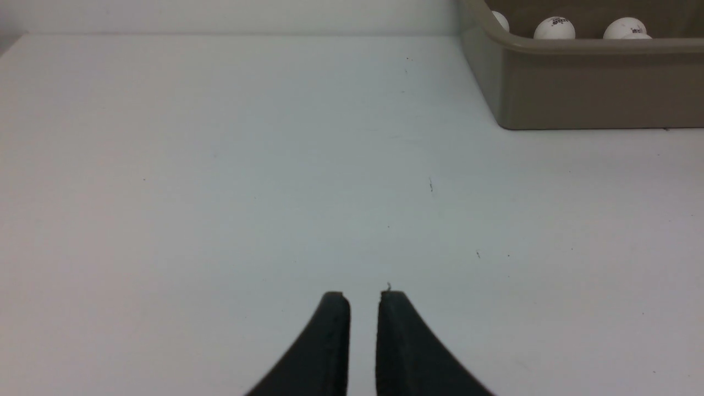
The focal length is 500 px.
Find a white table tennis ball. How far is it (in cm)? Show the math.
Location: (556, 28)
Endpoints: (536, 28), (573, 27)
Size in the image = sqrt((573 - 536)**2 + (28 - 27)**2) = 37 px
True size ~ 3.5 cm
Depth = focal length * true size / size in the image = 500 * 3.5 / 37 = 47.3 cm
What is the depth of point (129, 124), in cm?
41.2
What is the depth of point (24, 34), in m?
0.527
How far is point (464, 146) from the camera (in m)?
0.405
